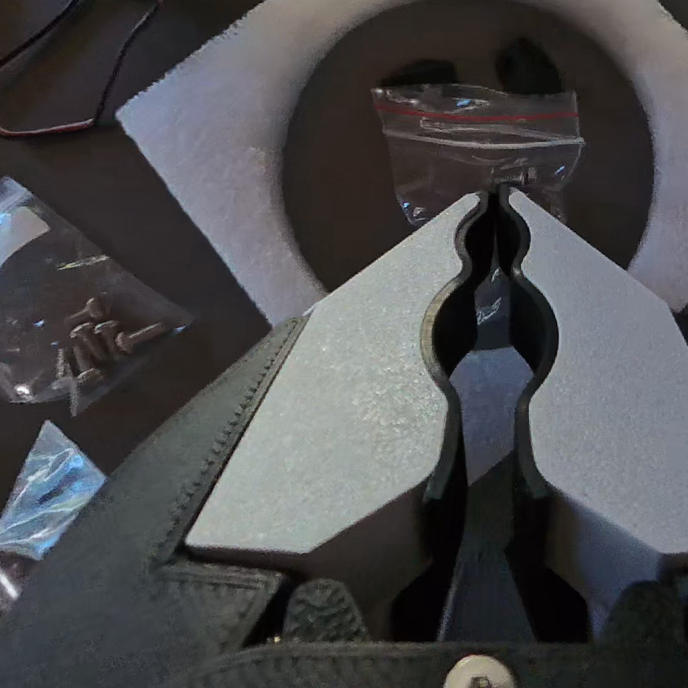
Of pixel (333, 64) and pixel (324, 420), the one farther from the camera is pixel (333, 64).
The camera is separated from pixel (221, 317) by 17 cm.
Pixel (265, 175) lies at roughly 16 cm from the camera.
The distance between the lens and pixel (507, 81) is 15 cm.
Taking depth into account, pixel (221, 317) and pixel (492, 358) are 7 cm apart.
